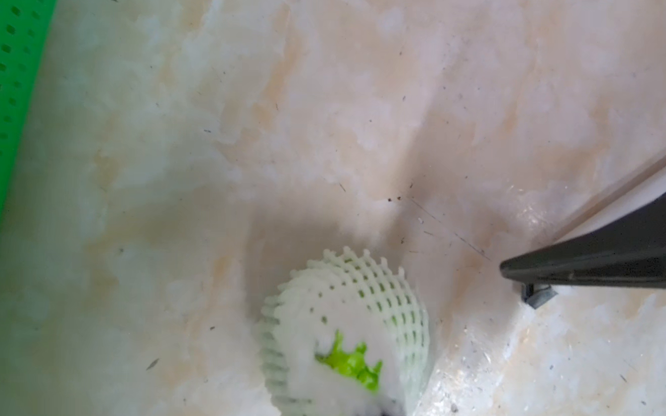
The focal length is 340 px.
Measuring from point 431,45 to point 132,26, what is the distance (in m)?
0.16

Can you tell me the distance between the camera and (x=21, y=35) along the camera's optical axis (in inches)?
6.55

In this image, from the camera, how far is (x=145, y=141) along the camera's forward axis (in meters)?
0.19

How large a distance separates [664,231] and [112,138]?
235 millimetres

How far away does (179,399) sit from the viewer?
0.617 feet

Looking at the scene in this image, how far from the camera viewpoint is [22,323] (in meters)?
0.19

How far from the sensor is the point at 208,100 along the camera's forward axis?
19.1 cm

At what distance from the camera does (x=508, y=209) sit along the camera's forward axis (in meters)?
0.19

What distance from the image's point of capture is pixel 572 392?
186 millimetres

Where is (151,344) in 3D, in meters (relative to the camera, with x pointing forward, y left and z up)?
(0.189, 0.094, -0.068)

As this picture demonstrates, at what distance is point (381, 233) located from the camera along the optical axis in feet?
0.62

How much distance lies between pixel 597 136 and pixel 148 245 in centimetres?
26.1

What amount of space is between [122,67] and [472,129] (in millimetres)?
187

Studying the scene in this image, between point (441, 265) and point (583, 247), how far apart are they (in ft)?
0.29

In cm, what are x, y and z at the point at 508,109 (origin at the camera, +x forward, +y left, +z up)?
(19.0, -10.3, 5.3)

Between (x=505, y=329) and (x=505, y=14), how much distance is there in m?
0.17

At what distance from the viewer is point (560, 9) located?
19.1 cm

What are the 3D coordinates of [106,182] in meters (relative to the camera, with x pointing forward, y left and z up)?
(0.191, 0.113, 0.011)
